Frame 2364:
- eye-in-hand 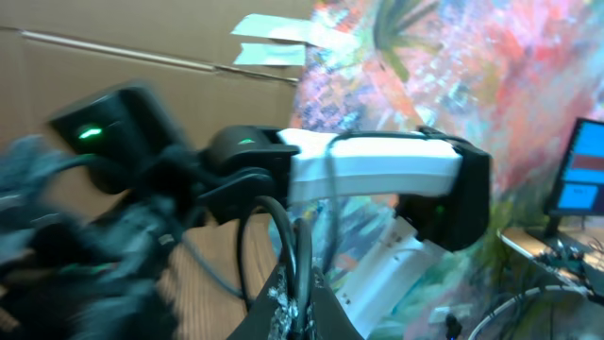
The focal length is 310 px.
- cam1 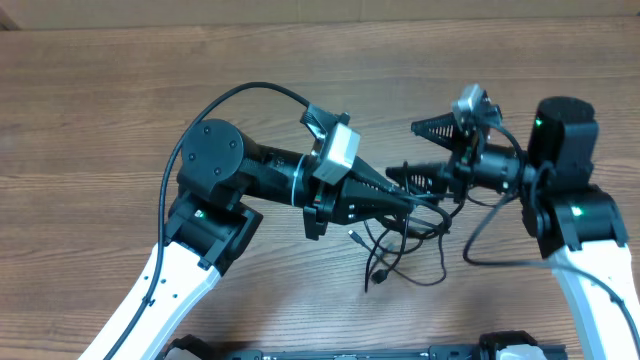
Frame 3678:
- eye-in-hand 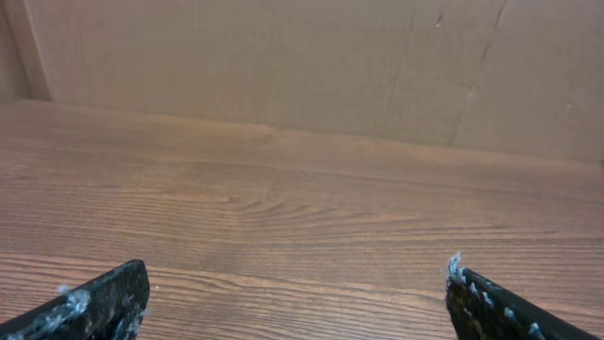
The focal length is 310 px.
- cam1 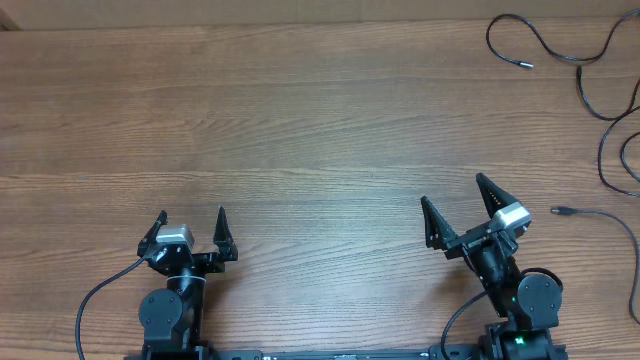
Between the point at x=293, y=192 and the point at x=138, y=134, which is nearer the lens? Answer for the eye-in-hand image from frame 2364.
the point at x=138, y=134
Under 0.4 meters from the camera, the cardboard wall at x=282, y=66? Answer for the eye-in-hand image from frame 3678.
no
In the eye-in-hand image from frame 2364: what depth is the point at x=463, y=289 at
approx. 1.429 meters
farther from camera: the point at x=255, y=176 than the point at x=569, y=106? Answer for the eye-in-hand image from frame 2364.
no
